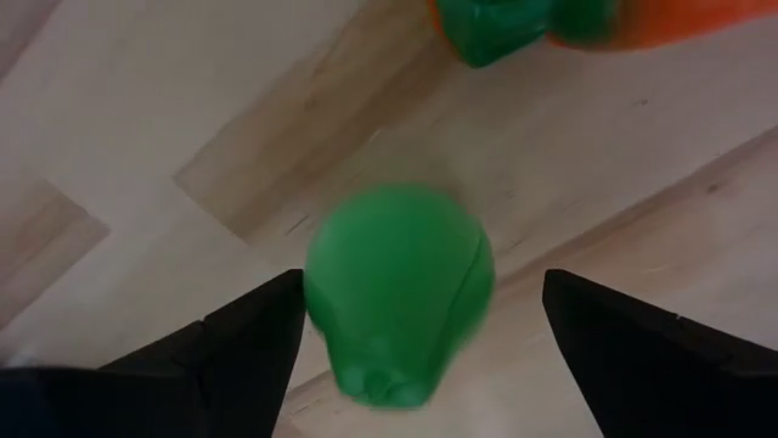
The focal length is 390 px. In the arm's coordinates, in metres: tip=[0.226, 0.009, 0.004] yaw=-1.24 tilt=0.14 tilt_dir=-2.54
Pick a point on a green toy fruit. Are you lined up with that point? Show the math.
Green toy fruit: at (399, 296)
Where the gripper would land: (428, 290)
Gap right in the image ≈ -0.009 m
Gap up in the image ≈ 0.016 m
Image right, in the arm's axes = (cos(yaw), sin(yaw)) = (cos(-1.24), sin(-1.24)) = (0.325, -0.946)
Image up, in the arm's axes = (-sin(yaw), cos(yaw)) = (0.946, 0.325)
Move = gap right · image right + gap up · image up = -0.009 · (0.325, -0.946) + 0.016 · (0.946, 0.325) = (0.012, 0.014) m
Goal = tip + move = (0.226, 0.009) + (0.012, 0.014) = (0.238, 0.023) m
Length of the move = √(0.012² + 0.014²) = 0.018 m
Lined up (within 0.02 m)? 0.018 < 0.02, so yes
